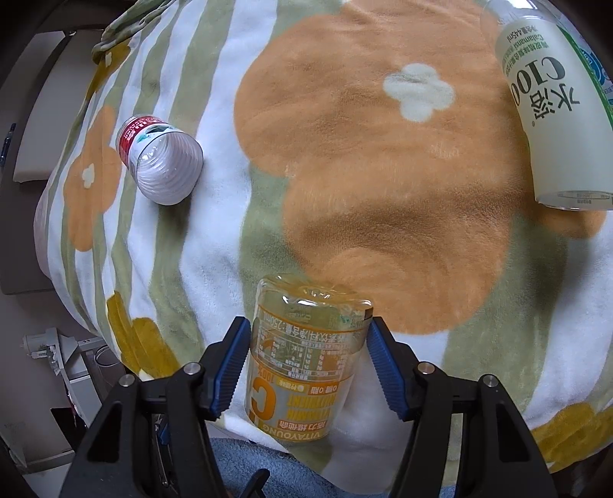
Question: Is the surface at (276, 432) nearer to the camera than the surface at (145, 140), or the other way round?
Answer: surface at (276, 432)

Question: Tell me how far into the scene the surface at (338, 172) sits, measured from the camera. I need it in millimetres. Roughly is fine. Digits only.
Answer: 130

Question: Camera distance of the red-labelled cut cup seen at (161, 165) in millimetres? Roughly is fine. Digits only.
Answer: 144

Question: The surface at (459, 303): less than 50mm from camera? (yes/no)
Answer: no

